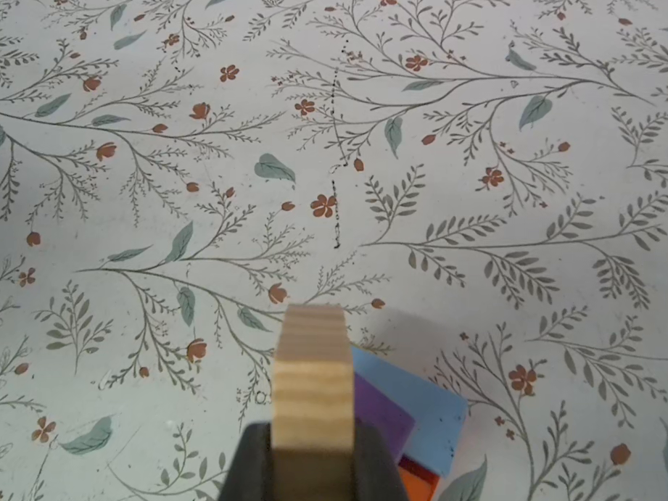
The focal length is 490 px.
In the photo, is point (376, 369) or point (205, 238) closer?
point (376, 369)

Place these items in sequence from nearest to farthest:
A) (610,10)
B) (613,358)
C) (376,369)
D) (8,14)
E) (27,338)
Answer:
(376,369) < (613,358) < (27,338) < (610,10) < (8,14)

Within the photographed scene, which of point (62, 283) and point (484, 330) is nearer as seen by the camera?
point (484, 330)

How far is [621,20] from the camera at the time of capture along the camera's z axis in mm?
353

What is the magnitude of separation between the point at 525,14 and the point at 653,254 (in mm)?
195

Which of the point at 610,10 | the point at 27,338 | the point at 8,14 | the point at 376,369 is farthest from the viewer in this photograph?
the point at 8,14

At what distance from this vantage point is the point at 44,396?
0.914 feet

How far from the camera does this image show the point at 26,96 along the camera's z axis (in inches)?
15.04

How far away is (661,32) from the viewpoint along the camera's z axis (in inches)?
13.60

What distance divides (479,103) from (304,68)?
133 mm

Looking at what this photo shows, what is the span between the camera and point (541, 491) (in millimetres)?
241

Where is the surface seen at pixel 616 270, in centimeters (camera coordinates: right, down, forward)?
(15.4, 0.8, 27.8)

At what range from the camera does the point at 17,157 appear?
13.94 inches

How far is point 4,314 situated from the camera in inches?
11.86

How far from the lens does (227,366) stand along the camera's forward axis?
0.28m

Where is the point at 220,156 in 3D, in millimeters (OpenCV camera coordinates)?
(-81, -64, 337)

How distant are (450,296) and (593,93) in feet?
0.57

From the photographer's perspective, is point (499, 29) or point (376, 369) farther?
point (499, 29)

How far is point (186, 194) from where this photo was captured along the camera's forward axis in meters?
0.33

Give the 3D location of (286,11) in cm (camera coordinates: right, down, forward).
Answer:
(-4.2, -19.3, 39.4)

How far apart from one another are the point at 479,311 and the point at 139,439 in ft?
0.63

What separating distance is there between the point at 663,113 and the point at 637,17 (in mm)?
87

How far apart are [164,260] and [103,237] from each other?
4.9cm
